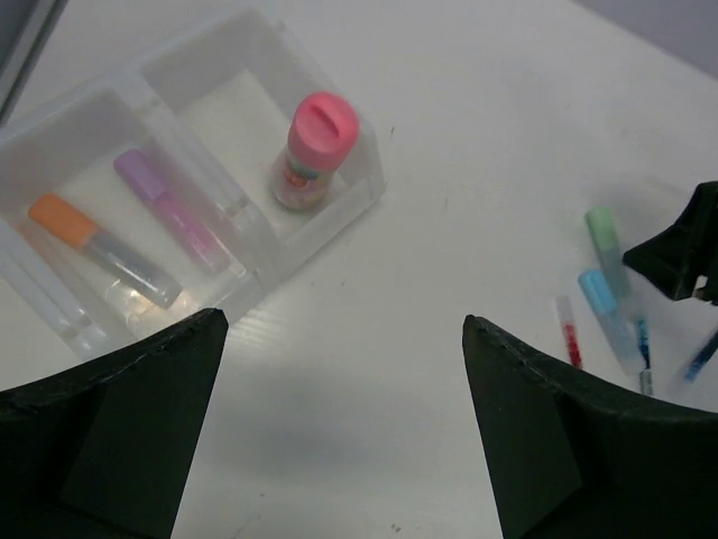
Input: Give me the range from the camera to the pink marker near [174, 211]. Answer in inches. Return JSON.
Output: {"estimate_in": 13.6}
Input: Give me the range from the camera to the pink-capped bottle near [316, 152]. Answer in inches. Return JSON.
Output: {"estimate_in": 10.8}
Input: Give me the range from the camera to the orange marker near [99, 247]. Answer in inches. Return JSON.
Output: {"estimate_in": 12.9}
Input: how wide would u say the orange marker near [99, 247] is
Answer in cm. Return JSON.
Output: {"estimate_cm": 2.5}
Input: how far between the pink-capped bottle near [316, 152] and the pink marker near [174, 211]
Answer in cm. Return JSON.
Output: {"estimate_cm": 14.1}
